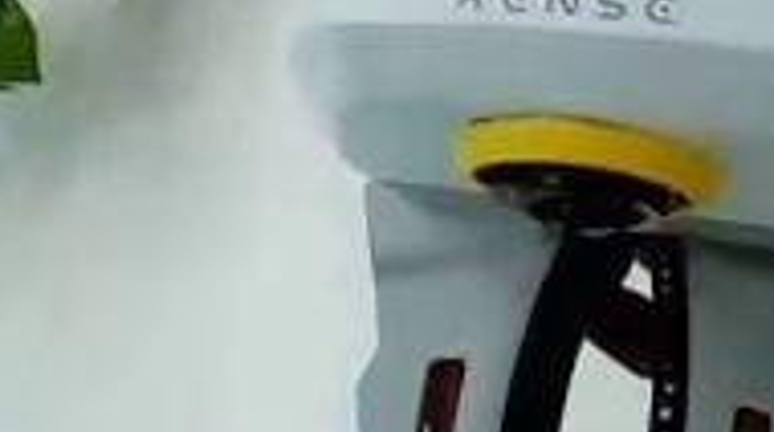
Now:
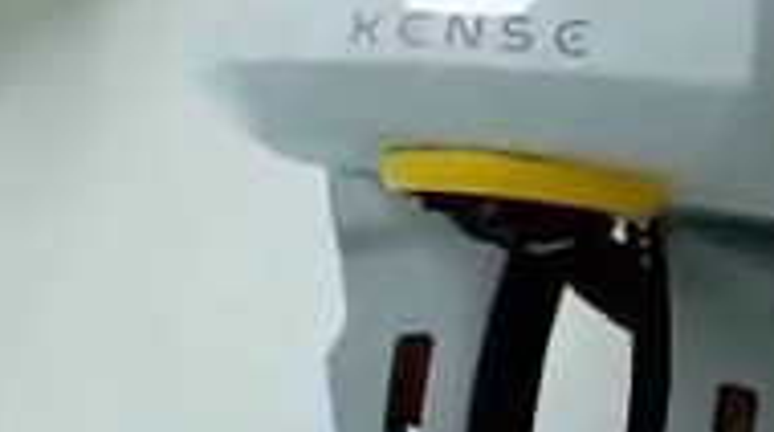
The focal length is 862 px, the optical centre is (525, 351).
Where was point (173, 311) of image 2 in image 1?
[317, 373]
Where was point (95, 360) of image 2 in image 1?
[246, 418]
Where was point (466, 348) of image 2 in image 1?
moved
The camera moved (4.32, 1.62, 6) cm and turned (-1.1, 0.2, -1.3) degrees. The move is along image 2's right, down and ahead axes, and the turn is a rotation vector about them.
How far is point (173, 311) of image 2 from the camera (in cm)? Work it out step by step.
Match in image 1: (317, 373)
Lens distortion: too large to triangulate
Depth ≈ 31.8 cm
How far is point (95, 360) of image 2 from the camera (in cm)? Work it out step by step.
Match in image 1: (246, 418)
Lens distortion: too large to triangulate
Depth ≈ 31.1 cm
